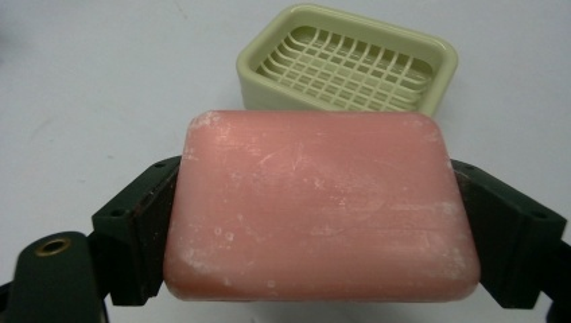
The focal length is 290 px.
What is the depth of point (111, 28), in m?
0.27
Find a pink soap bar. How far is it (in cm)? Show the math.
Position in the image: (319, 213)
Endpoints: (174, 204), (463, 207)
Size in the image = sqrt((463 - 174)^2 + (207 - 204)^2) = 289 px
Actual size ≈ 7.2 cm
Distance = focal length * actual size / size in the image = 290 * 7.2 / 289 = 7.2 cm
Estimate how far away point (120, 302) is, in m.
0.07
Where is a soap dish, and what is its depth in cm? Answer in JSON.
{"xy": [330, 59], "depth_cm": 20.2}
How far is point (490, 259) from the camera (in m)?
0.07
